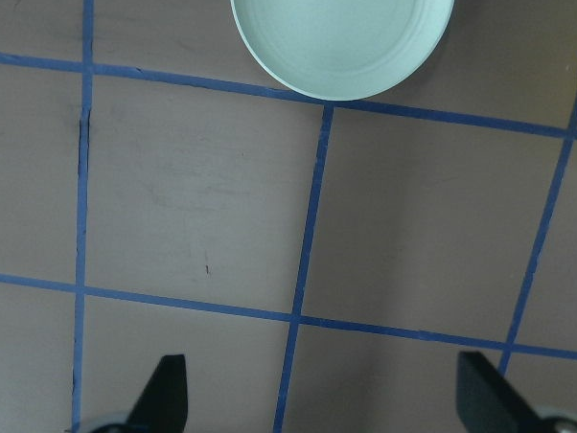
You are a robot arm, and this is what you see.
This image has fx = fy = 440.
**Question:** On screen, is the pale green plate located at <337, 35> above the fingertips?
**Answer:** Yes.

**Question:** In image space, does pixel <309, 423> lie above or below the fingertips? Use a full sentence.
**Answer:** In the frame, pixel <309, 423> is below the fingertips.

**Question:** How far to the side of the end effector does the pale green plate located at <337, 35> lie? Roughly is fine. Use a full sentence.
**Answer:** Compared with the fingertips, the pale green plate located at <337, 35> sits off to the side by 4cm right.

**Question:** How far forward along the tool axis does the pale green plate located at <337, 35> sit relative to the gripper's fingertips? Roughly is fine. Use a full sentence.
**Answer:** In the gripper's forward direction, the gap from the tips to the pale green plate located at <337, 35> measures 28cm.

